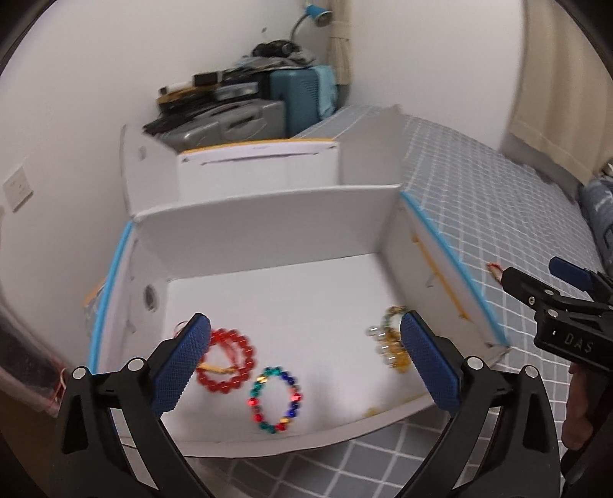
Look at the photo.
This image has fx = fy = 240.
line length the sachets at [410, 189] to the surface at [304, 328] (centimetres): Not in view
open white box position in the image: [267, 233]
the surface at [388, 151] ↔ the surface at [438, 124] distance (centimetres): 91
